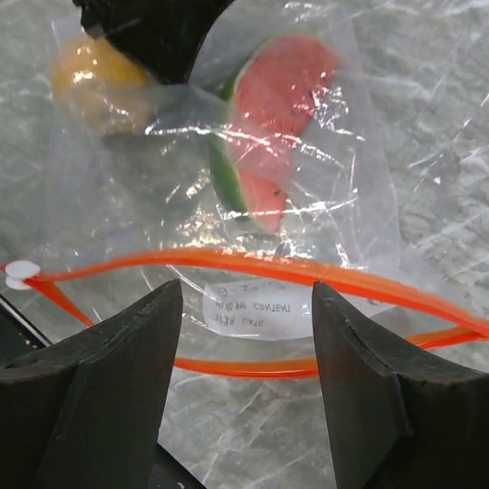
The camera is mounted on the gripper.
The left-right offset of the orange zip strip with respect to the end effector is 23 mm right.
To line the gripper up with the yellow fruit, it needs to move 100 mm left.
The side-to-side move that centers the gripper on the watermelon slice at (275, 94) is 15 mm right.
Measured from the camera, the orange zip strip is 200 mm away.
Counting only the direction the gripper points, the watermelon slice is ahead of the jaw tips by 183 mm.
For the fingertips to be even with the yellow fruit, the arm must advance 159 mm.
